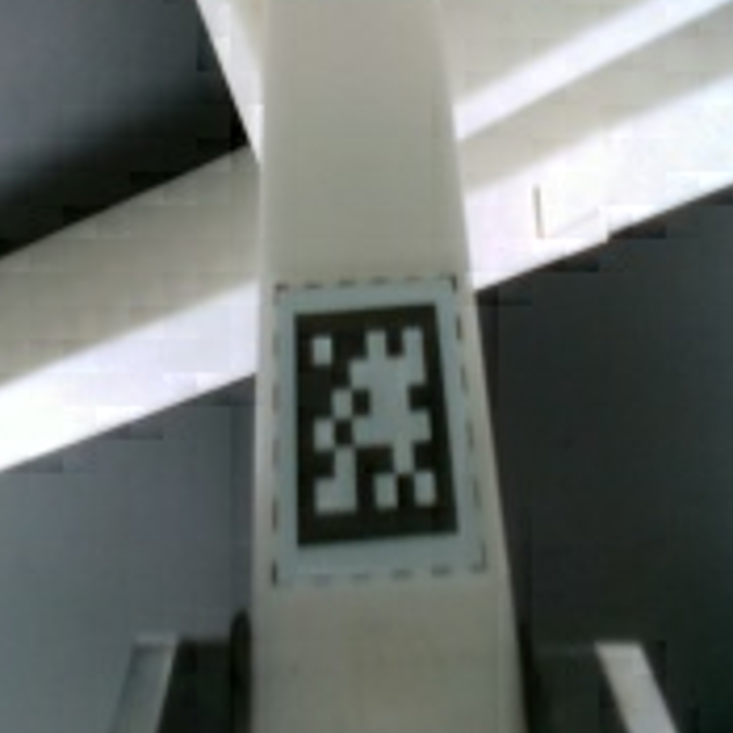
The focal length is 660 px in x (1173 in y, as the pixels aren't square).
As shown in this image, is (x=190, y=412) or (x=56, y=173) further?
(x=190, y=412)

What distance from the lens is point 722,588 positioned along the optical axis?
0.32 m

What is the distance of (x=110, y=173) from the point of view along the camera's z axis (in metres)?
0.18

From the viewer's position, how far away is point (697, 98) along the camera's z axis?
0.14 meters

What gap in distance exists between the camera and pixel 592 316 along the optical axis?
8.79 inches

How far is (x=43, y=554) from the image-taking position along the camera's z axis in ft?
0.92

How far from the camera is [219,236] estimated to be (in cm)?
17.2

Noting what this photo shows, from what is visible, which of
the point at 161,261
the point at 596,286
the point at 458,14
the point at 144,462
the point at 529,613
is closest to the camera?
the point at 458,14

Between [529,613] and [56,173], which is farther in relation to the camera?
[529,613]

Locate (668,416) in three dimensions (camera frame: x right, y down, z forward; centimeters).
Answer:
(11.2, 1.0, 25.3)

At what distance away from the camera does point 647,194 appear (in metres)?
0.15

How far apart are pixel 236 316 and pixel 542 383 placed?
120mm

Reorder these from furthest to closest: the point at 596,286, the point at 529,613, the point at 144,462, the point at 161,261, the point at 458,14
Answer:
the point at 529,613 → the point at 144,462 → the point at 596,286 → the point at 161,261 → the point at 458,14

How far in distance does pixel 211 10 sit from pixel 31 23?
0.189ft

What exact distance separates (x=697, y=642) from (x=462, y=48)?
268mm

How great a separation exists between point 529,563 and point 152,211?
19.1cm

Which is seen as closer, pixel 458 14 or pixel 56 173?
pixel 458 14

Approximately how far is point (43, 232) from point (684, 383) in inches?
8.57

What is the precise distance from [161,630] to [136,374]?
0.16 meters

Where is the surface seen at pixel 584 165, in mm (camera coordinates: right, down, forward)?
(49, -25, 150)

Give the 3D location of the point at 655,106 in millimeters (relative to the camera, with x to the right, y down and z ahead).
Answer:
(62, -31, 144)

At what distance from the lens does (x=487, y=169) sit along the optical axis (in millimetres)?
152

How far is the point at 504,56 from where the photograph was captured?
150 mm
